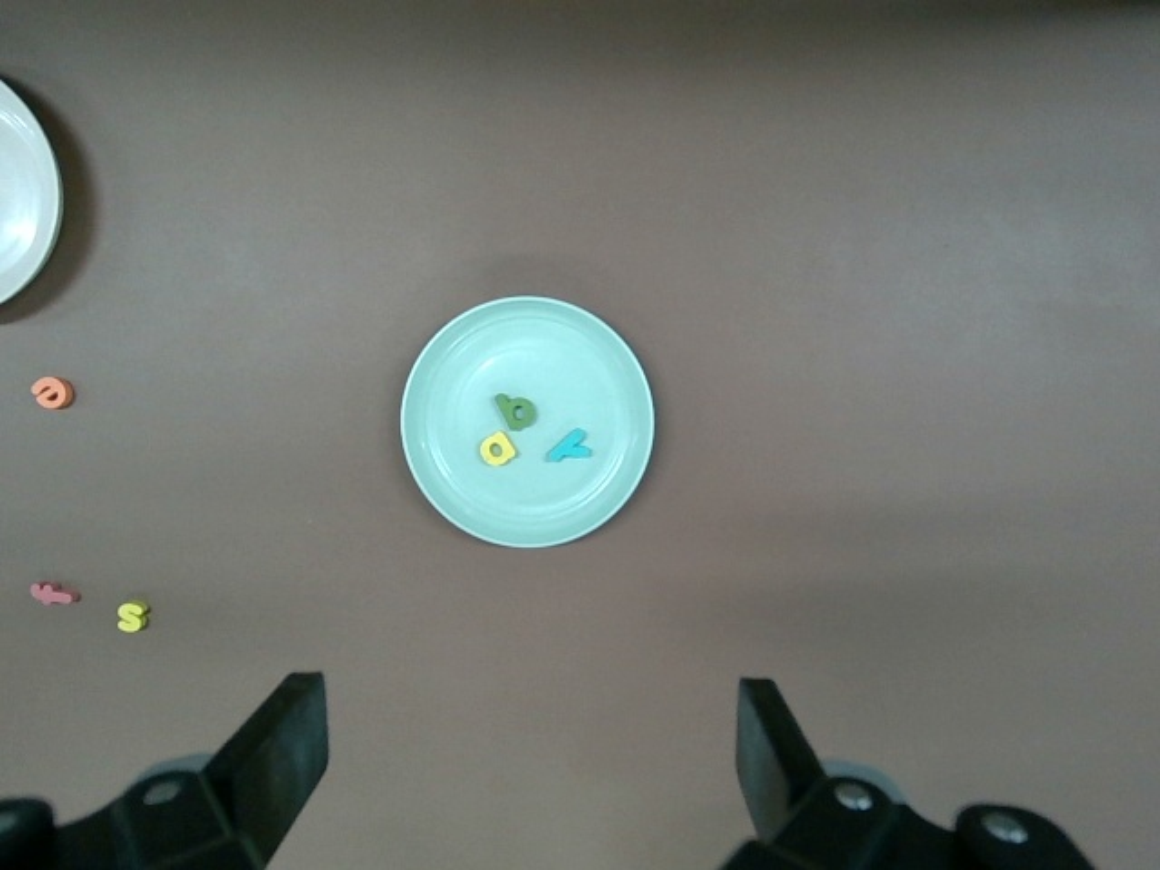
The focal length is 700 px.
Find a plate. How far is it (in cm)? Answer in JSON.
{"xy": [573, 406], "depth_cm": 57.1}
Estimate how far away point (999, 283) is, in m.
0.57
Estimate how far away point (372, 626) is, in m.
0.59
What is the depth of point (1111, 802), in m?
0.62
